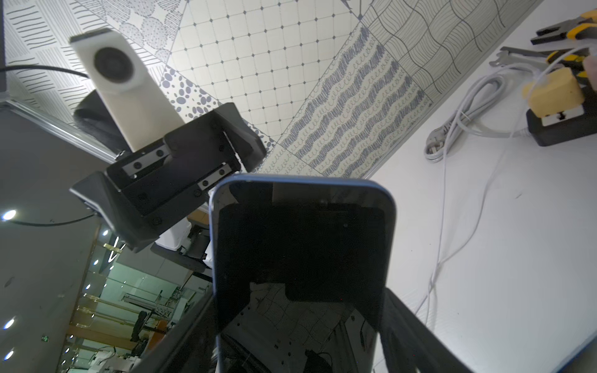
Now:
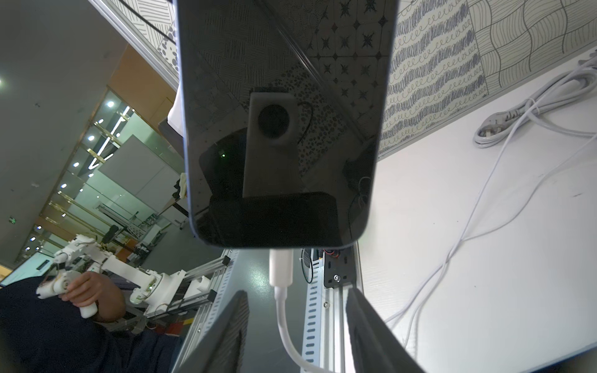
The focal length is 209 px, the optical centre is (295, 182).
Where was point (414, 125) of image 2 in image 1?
[378, 148]
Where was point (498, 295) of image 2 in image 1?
[478, 320]
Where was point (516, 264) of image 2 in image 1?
[485, 281]
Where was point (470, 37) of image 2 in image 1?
[395, 66]
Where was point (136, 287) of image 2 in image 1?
out of view
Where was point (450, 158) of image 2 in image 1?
[411, 178]
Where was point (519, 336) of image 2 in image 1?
[504, 363]
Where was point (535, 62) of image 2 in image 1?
[461, 65]
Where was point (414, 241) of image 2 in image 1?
[398, 274]
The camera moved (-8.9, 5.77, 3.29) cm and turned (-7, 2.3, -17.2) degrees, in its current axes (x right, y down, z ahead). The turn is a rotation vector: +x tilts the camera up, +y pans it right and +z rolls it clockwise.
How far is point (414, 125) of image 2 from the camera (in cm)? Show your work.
Match in image 1: (378, 148)
Lens distortion: small
Without the rotation = (378, 148) rotated by (7, -2.3, 17.2) degrees = (380, 148)
Parallax in x = 380 - 414 = -34 px
Pixels from centre = 380 - 295 = 85 px
Depth = (focal length * move right - pixels from centre * move ahead) / parallax = (209 * (-8.9) - 85 * 3.29) / (-34) = (-1860.1 - 279.65) / (-34) = -2139.75 / (-34) = 62.9 cm
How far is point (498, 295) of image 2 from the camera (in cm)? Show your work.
Match in image 1: (478, 320)
Lens distortion: small, but non-square pixels can throw off triangulation
Depth by eye ~ 26.6 cm
